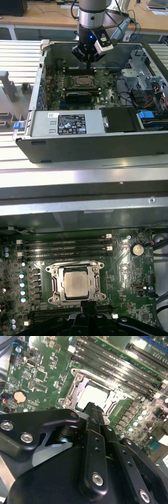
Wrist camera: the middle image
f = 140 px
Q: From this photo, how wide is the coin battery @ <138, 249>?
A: 2.4cm
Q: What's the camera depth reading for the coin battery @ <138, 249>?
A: 24.3cm
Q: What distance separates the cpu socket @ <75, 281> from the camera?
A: 23.7cm
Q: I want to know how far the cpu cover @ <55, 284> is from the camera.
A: 24.0cm
